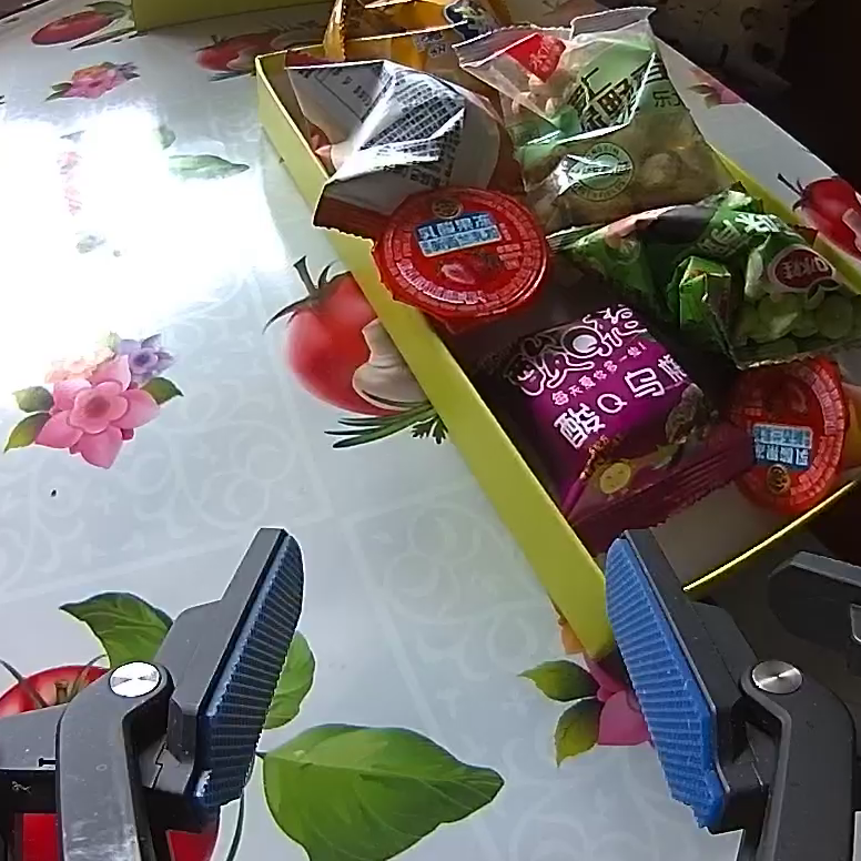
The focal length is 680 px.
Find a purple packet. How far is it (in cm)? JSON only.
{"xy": [628, 441], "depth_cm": 16.0}
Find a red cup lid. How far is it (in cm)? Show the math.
Pixel: (467, 255)
Edges: (375, 254), (548, 254)
Size in the image = 548 − 375 = 173 px
Physical size ≈ 4.7 cm
Distance from the camera = focal length × physical size / size in the image = 680 × 4.7 / 173 = 18.5 cm
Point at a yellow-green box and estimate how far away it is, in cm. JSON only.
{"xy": [708, 536], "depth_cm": 17.9}
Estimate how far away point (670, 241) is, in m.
0.176
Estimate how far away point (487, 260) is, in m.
0.183
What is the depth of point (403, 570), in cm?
17.0
